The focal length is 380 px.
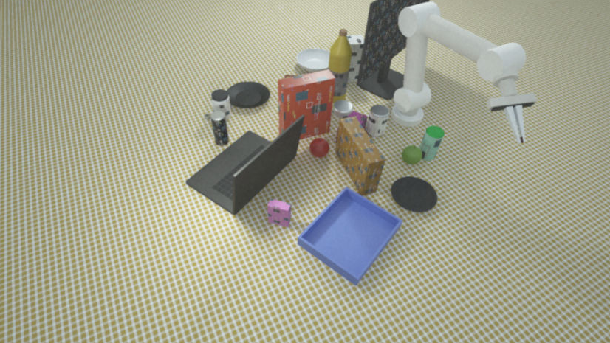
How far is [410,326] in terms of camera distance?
1.009 meters

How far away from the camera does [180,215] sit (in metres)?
1.221

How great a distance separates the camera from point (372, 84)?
68.14 inches

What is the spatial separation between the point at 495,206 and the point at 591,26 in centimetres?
167.4

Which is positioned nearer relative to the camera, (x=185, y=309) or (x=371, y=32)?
(x=185, y=309)

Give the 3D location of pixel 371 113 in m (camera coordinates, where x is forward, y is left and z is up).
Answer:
(1.442, -0.251, 0.222)

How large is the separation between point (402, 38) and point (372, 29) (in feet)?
1.115

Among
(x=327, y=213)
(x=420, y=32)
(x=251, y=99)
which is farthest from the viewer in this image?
(x=251, y=99)

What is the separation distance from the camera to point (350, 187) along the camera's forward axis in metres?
1.326

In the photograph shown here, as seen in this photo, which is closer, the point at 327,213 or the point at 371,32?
the point at 327,213

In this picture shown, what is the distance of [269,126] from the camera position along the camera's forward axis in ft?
5.008

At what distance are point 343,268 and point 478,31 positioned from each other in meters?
1.721

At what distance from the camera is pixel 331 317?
1016 millimetres

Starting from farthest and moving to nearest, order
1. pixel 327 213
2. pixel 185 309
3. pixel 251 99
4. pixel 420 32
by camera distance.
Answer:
pixel 251 99 → pixel 420 32 → pixel 327 213 → pixel 185 309

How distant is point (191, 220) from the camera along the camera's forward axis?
1207 millimetres

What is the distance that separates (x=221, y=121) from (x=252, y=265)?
53.8 cm

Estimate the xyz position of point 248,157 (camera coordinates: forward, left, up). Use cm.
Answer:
(138.8, 20.7, 5.2)

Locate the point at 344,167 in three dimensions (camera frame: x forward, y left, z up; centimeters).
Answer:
(138.4, -14.4, 1.4)

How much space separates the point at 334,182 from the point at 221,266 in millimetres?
484

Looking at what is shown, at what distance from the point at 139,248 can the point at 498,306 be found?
1051mm

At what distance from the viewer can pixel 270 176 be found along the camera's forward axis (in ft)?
4.275

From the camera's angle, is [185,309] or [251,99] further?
[251,99]

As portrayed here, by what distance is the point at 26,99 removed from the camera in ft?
5.189
